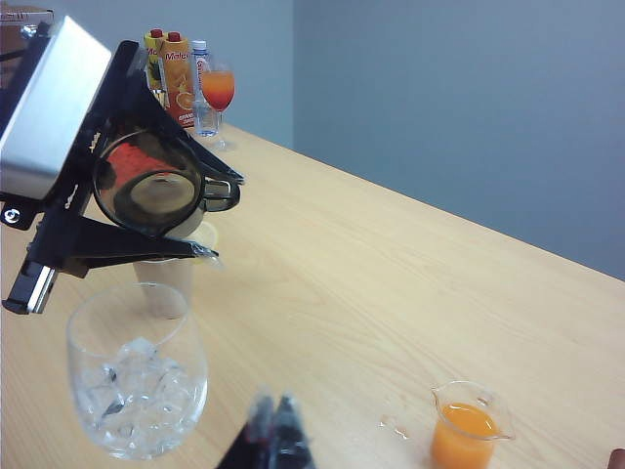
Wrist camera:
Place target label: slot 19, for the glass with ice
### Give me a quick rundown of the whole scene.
A black and silver gripper is holding a tinted cup tilted over a light wood table, near a clear glass of ice. A small beaker of juice sits on the right, and juice cartons, a clear bottle and a stemmed glass with a drink stand at the back. The wall behind is a plain blue-grey.

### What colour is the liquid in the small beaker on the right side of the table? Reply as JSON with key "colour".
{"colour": "orange"}

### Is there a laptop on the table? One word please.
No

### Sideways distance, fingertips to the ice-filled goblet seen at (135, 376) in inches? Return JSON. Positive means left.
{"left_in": 3.8}

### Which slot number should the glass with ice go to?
Slot 19

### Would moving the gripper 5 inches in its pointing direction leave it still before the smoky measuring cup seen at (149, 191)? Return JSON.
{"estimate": true}

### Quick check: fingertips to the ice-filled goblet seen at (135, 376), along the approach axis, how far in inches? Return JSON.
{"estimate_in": 4.3}

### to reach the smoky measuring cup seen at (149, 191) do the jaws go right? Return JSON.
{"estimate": false}

